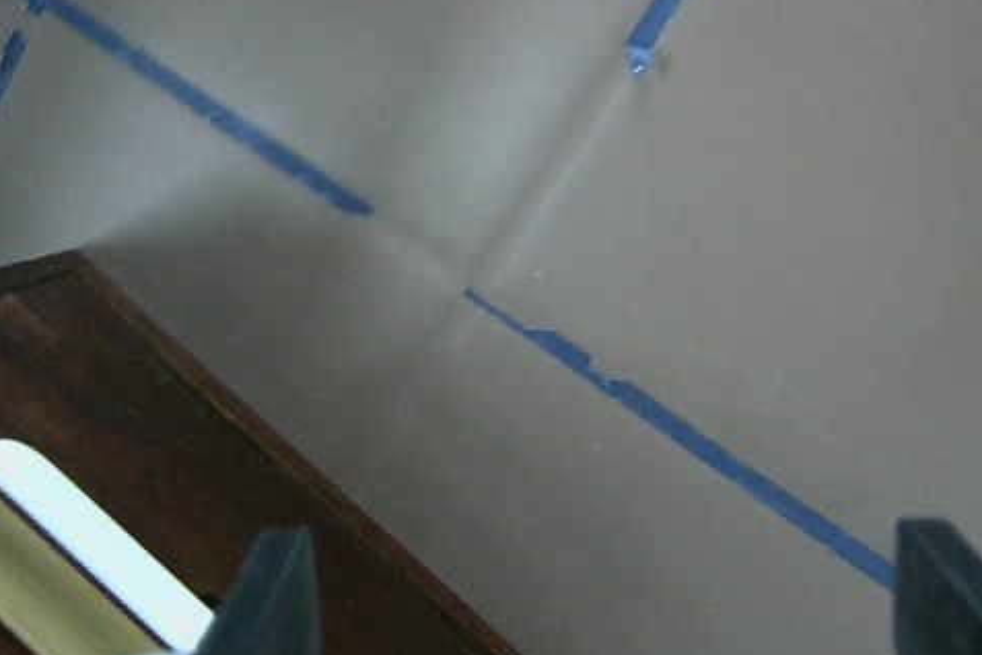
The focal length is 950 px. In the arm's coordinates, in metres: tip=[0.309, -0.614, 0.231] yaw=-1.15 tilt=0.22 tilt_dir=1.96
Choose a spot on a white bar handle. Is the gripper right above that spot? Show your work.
White bar handle: at (141, 583)
Spot straight below the gripper: (686, 299)
Gap right in the image ≈ -0.141 m
Gap up in the image ≈ -0.054 m
Image right, in the arm's axes = (cos(yaw), sin(yaw)) = (cos(-1.15), sin(-1.15)) = (0.408, -0.913)
Image up, in the arm's axes = (-sin(yaw), cos(yaw)) = (0.913, 0.408)
Move = gap right * image right + gap up * image up = -0.141 * (0.408, -0.913) + (-0.054) * (0.913, 0.408) = (-0.107, 0.107) m
Target = tip + move = (0.309, -0.614) + (-0.107, 0.107) = (0.202, -0.507) m
Distance to move = sqrt((-0.107)^2 + 0.107^2) = 0.151 m
Lined up (within 0.02 m)? 0.151 >= 0.02, so no
